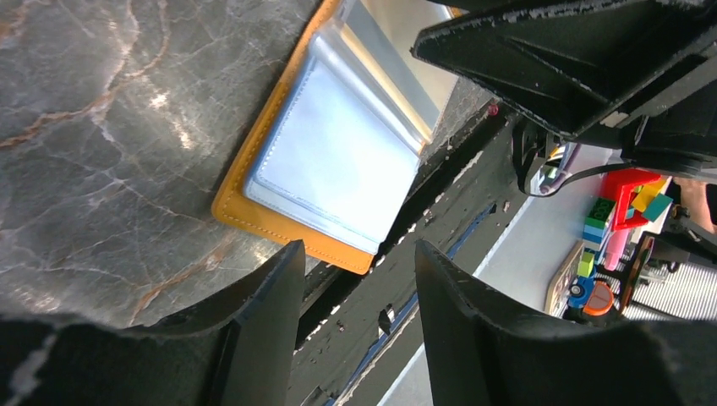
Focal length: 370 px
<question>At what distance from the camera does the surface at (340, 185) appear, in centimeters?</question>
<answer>17.2</answer>
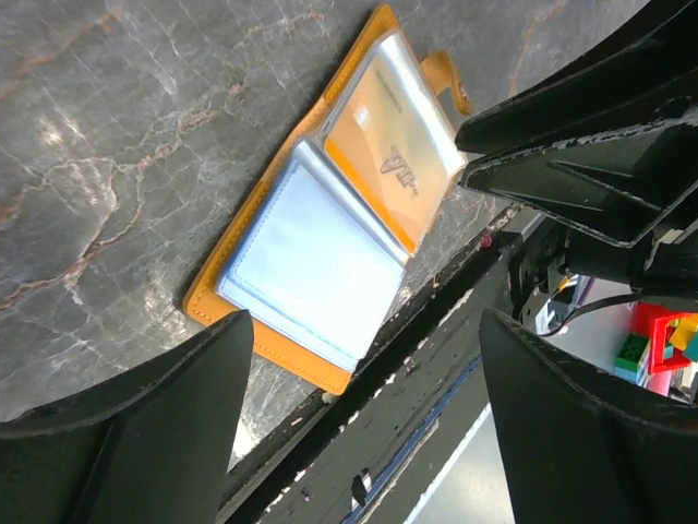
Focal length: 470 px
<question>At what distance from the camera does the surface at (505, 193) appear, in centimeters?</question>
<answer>20.3</answer>
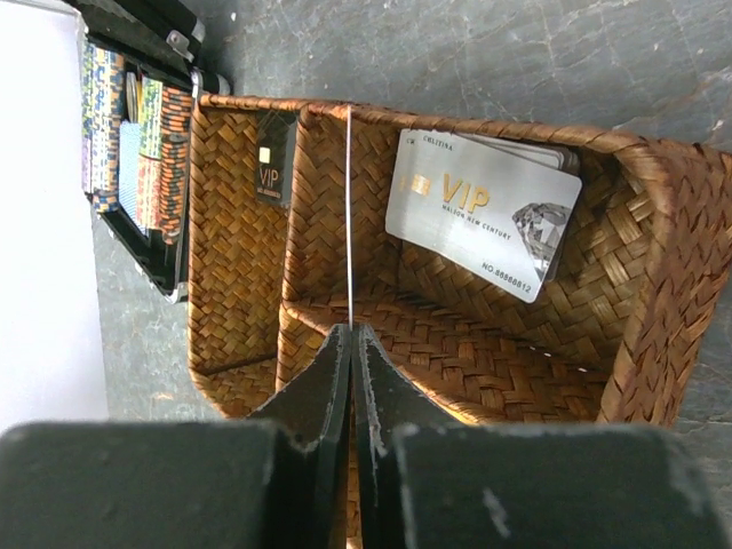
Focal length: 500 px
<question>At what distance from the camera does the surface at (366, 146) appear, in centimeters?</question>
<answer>24.4</answer>
